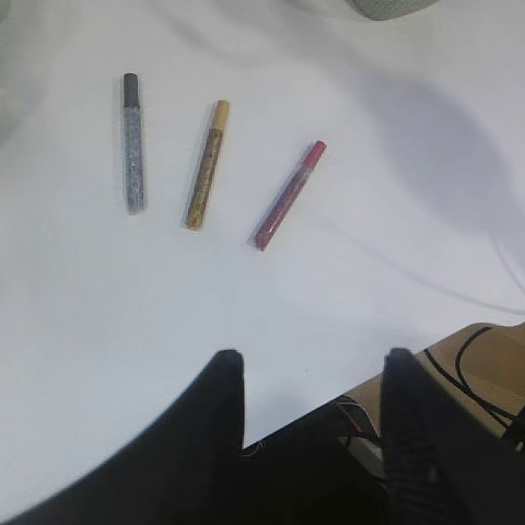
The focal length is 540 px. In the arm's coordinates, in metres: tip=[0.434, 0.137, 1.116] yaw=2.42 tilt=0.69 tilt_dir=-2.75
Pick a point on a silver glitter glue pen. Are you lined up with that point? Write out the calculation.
Silver glitter glue pen: at (130, 112)
Going straight down, the gripper lands at: (161, 378)
Offset right in the picture ≈ -0.043 m
Offset up in the picture ≈ 0.230 m
Picture right, in the arm's axes = (cos(yaw), sin(yaw)) = (cos(2.42), sin(2.42)) = (-0.751, 0.661)
Picture up, in the arm's axes = (-sin(yaw), cos(yaw)) = (-0.661, -0.751)
Move = offset right × picture right + offset up × picture up = -0.043 × (-0.751, 0.661) + 0.230 × (-0.661, -0.751) = (-0.120, -0.201) m
Target = tip + move = (0.434, 0.137) + (-0.120, -0.201) = (0.314, -0.064) m
Length of the move = √((-0.120)² + (-0.201)²) = 0.234 m
Lined up (within 0.02 m)? 0.234 ≥ 0.02, so no
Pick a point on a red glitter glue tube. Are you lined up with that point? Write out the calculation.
Red glitter glue tube: at (278, 212)
Going straight down, the gripper lands at: (161, 378)
Offset right in the picture ≈ 0.095 m
Offset up in the picture ≈ 0.151 m
Picture right, in the arm's axes = (cos(yaw), sin(yaw)) = (cos(2.42), sin(2.42)) = (-0.751, 0.661)
Picture up, in the arm's axes = (-sin(yaw), cos(yaw)) = (-0.661, -0.751)
Move = offset right × picture right + offset up × picture up = 0.095 × (-0.751, 0.661) + 0.151 × (-0.661, -0.751) = (-0.171, -0.051) m
Target = tip + move = (0.434, 0.137) + (-0.171, -0.051) = (0.263, 0.086) m
Length of the move = √((-0.171)² + (-0.051)²) = 0.178 m
Lined up (within 0.02 m)? 0.178 ≥ 0.02, so no
